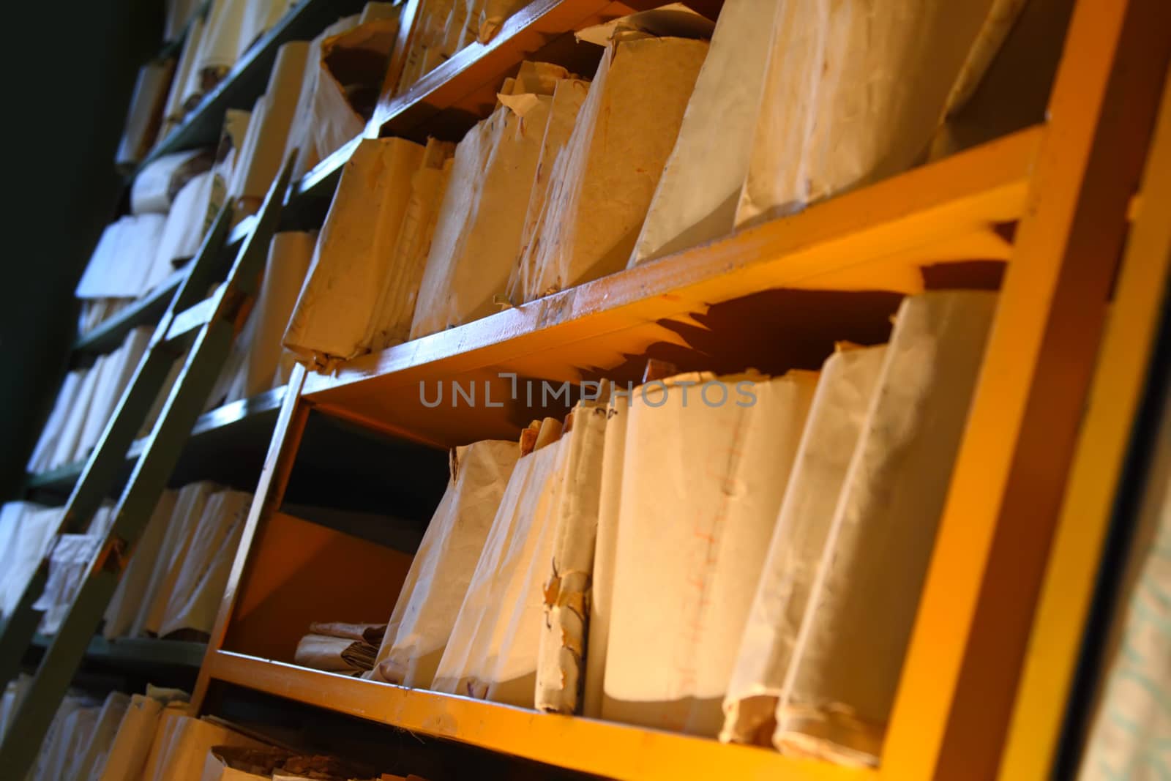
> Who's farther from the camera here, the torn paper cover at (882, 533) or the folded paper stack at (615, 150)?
The folded paper stack
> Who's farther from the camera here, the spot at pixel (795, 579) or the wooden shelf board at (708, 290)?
The wooden shelf board at (708, 290)
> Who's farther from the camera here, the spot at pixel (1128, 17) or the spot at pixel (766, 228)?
The spot at pixel (766, 228)
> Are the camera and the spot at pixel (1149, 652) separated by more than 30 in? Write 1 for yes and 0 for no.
1
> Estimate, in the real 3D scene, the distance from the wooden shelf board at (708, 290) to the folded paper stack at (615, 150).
11.4 in
